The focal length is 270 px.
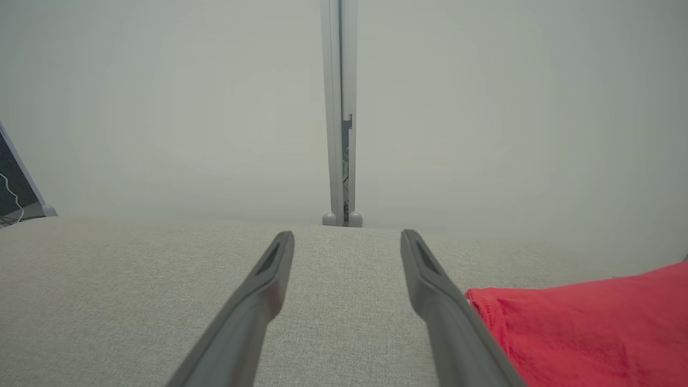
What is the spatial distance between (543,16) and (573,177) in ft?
1.16

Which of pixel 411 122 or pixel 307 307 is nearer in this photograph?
pixel 307 307

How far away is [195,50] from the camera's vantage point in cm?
59.9

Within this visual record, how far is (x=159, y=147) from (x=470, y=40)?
796 mm

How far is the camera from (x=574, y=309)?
0.604 ft

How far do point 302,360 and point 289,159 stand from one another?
1.776 feet

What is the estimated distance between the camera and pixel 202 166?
2.358 ft

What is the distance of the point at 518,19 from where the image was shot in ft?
1.65

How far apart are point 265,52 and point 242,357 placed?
0.67 m

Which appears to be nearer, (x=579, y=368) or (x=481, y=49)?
(x=579, y=368)

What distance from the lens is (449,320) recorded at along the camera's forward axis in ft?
0.23

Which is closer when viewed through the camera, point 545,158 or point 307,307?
point 307,307

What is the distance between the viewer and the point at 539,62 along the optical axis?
1.726ft

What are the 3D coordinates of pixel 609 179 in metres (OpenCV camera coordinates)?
(0.623, -0.080, 0.599)

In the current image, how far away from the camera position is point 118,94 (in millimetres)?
660

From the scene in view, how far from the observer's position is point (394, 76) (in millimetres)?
581

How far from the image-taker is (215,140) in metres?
0.68

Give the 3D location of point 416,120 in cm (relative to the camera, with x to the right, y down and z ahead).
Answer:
(16.7, -21.6, 61.3)

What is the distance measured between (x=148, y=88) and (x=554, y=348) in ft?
2.91

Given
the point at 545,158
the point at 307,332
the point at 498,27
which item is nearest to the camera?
the point at 307,332

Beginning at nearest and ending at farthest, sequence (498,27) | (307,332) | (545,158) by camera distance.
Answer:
(307,332), (498,27), (545,158)

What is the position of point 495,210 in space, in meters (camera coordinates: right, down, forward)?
(0.387, -0.006, 0.676)

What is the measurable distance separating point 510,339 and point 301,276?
218mm
